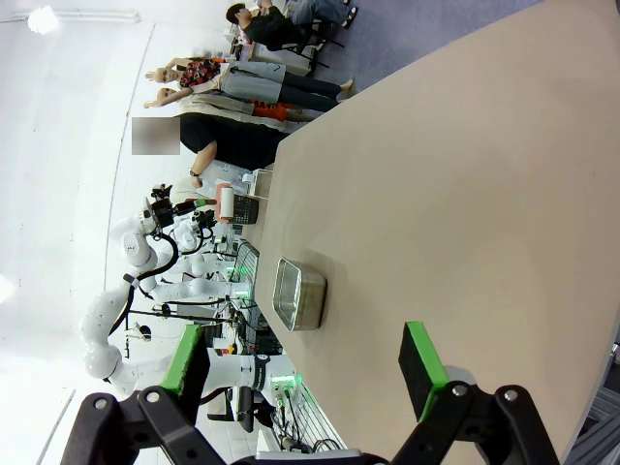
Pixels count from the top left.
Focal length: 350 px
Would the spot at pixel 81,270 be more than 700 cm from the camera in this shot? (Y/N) N
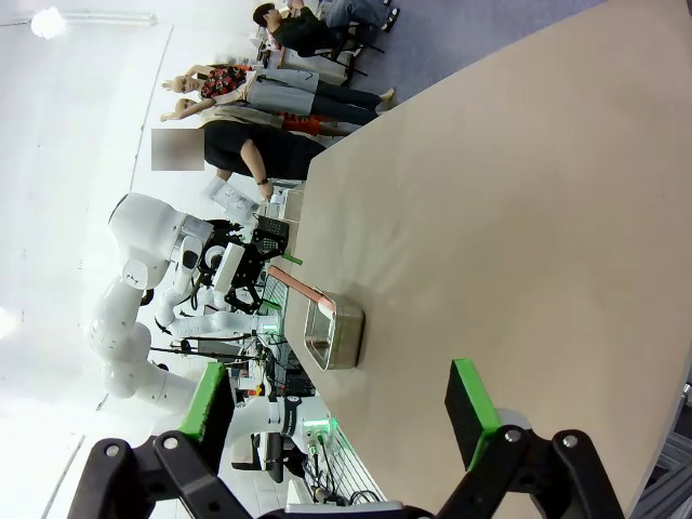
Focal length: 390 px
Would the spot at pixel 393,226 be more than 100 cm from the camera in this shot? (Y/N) N
